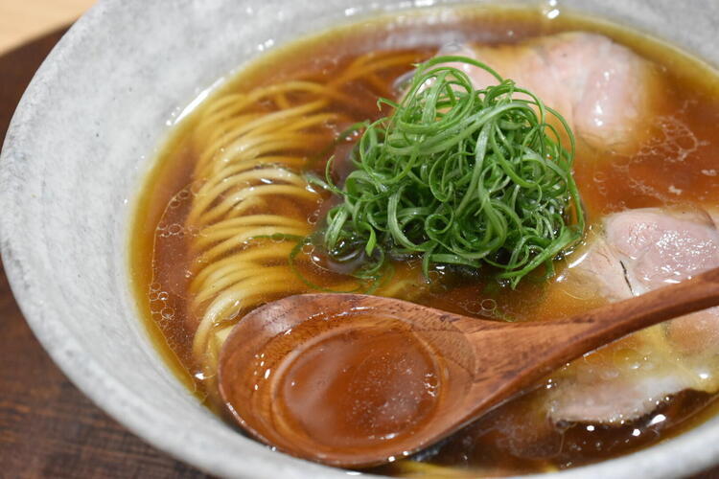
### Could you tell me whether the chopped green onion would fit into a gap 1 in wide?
no

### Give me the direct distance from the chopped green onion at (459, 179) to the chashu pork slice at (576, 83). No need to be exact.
3 in

